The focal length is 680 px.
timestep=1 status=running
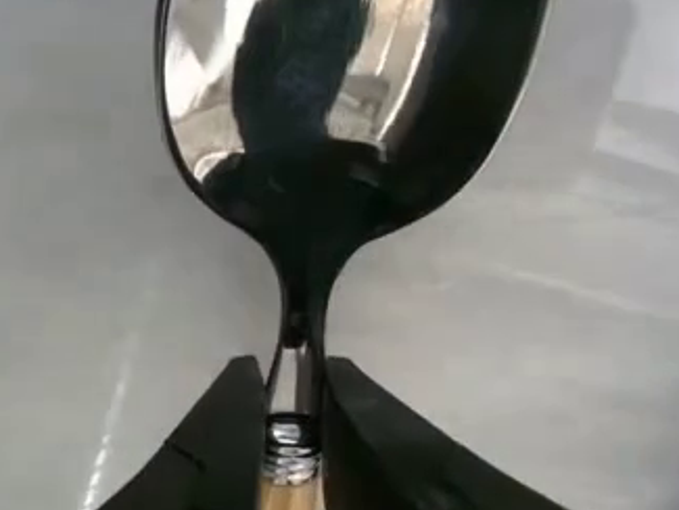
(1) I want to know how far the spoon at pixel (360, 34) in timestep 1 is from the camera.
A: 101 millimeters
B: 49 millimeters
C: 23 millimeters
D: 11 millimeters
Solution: A: 101 millimeters
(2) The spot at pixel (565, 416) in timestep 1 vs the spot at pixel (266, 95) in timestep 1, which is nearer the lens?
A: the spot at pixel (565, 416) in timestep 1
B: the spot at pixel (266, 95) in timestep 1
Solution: B: the spot at pixel (266, 95) in timestep 1
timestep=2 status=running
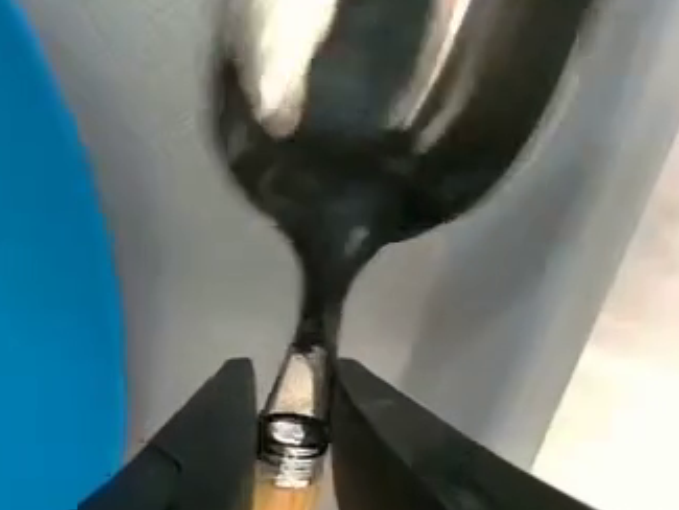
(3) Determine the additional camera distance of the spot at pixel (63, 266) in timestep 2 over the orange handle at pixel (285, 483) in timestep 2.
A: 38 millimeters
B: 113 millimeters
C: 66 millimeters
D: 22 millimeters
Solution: A: 38 millimeters
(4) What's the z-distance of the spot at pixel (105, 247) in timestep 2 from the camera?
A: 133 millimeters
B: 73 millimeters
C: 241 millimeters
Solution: A: 133 millimeters
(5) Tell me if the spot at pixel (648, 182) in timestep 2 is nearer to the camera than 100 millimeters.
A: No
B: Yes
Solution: A: No
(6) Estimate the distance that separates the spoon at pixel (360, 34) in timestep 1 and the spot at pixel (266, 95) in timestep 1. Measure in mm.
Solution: 16 millimeters.
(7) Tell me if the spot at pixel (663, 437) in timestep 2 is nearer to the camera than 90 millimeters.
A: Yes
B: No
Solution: B: No
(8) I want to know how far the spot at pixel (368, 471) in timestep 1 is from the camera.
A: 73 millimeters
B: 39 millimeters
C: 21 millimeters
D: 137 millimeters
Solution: A: 73 millimeters
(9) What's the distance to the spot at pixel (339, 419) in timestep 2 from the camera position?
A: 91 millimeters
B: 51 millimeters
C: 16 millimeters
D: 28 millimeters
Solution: A: 91 millimeters
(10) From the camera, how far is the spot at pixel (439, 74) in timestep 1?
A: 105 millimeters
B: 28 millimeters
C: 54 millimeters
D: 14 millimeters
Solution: A: 105 millimeters
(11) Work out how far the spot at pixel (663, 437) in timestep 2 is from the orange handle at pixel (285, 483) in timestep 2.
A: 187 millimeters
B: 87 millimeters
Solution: B: 87 millimeters
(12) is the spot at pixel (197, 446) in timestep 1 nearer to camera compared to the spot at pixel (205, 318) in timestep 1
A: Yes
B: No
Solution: A: Yes
